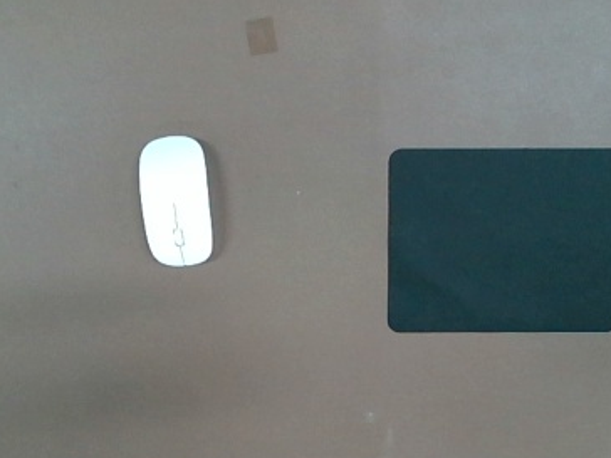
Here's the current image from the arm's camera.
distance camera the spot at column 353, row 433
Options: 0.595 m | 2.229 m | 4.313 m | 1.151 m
0.595 m
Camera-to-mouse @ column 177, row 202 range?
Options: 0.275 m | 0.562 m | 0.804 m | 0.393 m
0.562 m
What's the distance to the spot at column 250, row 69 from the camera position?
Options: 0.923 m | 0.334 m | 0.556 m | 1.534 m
0.556 m
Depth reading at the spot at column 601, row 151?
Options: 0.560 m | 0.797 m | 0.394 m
0.560 m
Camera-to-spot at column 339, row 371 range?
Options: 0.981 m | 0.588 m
0.588 m
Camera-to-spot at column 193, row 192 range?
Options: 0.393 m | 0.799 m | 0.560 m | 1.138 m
0.560 m
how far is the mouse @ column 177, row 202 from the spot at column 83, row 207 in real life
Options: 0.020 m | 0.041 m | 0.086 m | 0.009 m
0.086 m
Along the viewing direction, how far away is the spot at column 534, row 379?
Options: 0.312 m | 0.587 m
0.587 m
